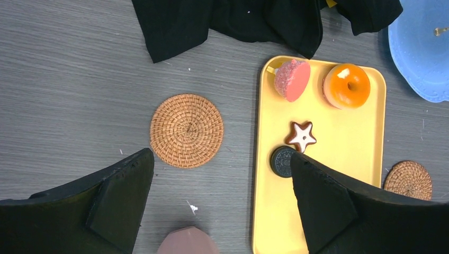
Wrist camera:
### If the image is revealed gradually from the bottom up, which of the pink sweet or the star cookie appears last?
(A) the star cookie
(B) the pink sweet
(B) the pink sweet

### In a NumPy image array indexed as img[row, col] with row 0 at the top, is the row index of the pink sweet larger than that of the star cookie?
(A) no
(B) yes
(A) no

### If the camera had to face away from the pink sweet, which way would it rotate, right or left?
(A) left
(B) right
(A) left

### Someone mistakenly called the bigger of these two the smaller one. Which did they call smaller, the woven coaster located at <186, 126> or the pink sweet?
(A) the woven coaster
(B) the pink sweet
(A) the woven coaster

